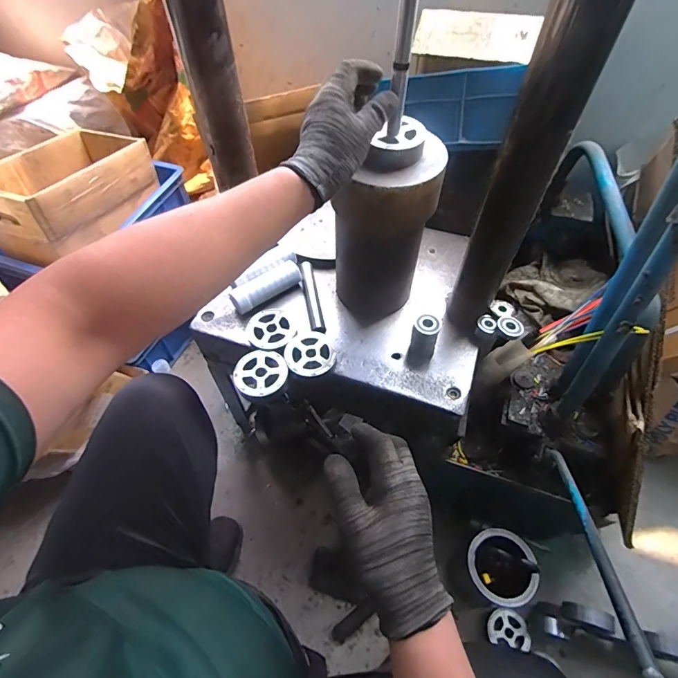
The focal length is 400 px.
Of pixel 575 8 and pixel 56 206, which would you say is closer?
pixel 575 8

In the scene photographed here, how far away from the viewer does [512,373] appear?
701 mm

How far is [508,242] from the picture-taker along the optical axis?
1.677 feet

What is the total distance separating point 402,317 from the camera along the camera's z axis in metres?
0.680

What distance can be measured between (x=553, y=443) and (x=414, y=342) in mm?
279

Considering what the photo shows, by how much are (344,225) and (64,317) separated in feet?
1.243

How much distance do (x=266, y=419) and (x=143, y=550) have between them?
45.9 centimetres

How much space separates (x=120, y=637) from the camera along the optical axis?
0.288m

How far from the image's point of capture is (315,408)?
0.925 metres

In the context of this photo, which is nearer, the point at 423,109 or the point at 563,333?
the point at 563,333

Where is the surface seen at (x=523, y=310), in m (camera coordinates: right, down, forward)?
(0.360, -0.055, 0.773)

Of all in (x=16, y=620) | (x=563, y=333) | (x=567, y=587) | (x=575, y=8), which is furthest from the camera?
(x=567, y=587)

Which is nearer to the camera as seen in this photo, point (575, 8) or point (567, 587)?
point (575, 8)

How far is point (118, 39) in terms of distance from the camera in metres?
1.064

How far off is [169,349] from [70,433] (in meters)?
0.370

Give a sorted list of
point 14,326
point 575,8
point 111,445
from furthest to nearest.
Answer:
point 111,445 > point 575,8 > point 14,326

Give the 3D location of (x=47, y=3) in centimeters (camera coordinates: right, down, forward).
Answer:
(-85.3, -98.3, 115.9)

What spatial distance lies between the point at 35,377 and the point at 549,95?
1.629 ft

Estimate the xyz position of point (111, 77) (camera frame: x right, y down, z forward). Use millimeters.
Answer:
(-584, -669, 1015)

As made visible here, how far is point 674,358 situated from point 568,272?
0.878 feet

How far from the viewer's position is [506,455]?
0.729m

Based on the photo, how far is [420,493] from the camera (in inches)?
13.75

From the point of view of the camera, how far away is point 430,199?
0.506 metres
